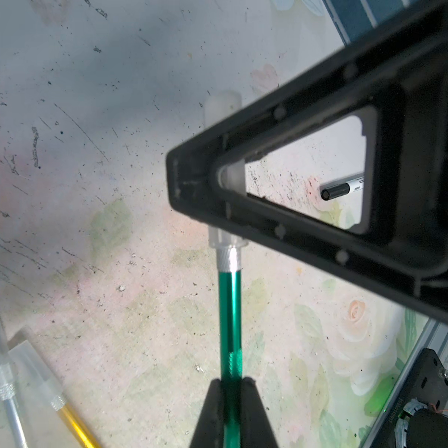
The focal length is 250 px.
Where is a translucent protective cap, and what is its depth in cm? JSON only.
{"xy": [46, 386], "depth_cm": 16.0}
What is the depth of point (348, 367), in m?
0.281
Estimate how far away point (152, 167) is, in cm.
20.8
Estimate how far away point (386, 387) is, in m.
0.306
